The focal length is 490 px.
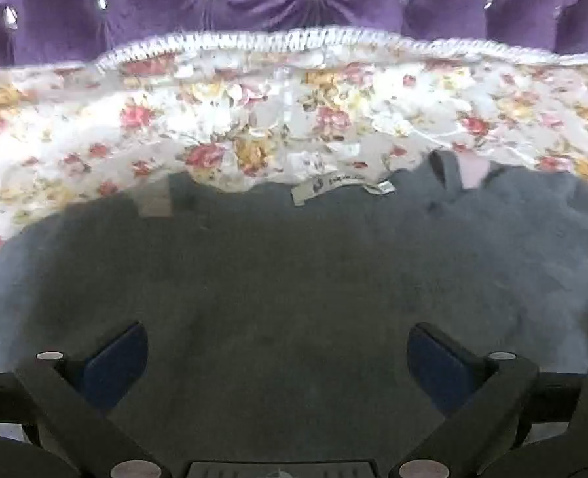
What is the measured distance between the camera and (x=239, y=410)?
178mm

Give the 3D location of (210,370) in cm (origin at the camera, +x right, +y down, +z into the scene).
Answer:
(-3.4, 5.4, 19.1)

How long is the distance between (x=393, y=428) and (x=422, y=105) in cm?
25.1

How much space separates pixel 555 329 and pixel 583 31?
0.440 meters

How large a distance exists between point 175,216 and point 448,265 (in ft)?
0.471

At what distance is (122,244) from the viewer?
235 millimetres

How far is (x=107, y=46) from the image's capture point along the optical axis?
1.298ft

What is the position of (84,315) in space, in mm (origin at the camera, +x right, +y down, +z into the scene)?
(-94, 35, 204)

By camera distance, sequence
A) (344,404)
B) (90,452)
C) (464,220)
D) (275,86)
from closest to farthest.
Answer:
(90,452) < (344,404) < (464,220) < (275,86)

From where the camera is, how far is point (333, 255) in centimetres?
24.3

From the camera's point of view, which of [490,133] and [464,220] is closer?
[464,220]

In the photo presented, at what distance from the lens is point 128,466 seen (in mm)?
63

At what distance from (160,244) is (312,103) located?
0.158 meters

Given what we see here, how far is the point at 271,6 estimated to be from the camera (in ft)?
1.290

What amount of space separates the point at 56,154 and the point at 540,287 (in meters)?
0.301

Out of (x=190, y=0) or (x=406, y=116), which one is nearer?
(x=406, y=116)

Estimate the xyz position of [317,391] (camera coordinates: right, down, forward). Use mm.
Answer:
(10, 60, 187)

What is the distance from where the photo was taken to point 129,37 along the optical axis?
0.392 metres

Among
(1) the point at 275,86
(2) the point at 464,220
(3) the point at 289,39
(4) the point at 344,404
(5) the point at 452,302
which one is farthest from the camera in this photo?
(3) the point at 289,39

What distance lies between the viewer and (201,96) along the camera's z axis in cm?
32.6

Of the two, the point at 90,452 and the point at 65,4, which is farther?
the point at 65,4

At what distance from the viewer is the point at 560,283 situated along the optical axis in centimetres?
23.6

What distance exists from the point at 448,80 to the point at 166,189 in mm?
244
